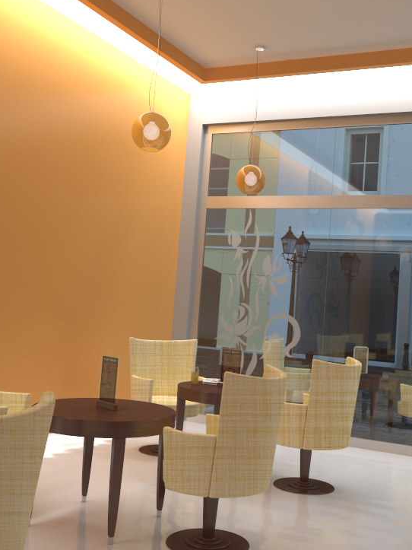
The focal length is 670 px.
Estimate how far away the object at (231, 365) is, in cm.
572.7
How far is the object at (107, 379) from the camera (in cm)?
419.4
